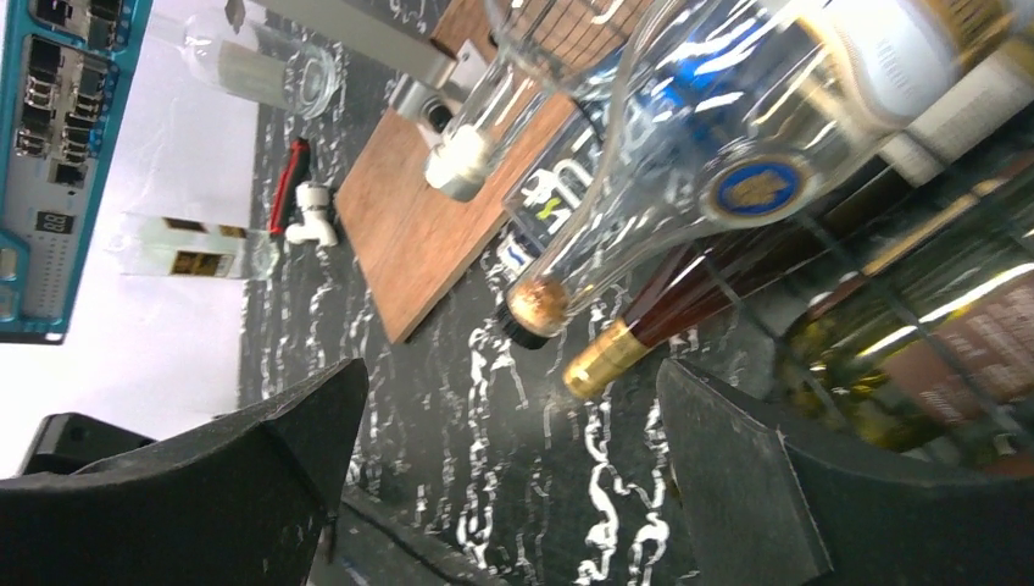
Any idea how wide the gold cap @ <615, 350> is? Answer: about 2.6 cm
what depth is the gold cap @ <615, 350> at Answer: about 33.5 cm
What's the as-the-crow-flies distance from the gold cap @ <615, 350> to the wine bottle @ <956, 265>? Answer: about 17.8 cm
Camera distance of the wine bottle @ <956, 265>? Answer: about 20.1 cm
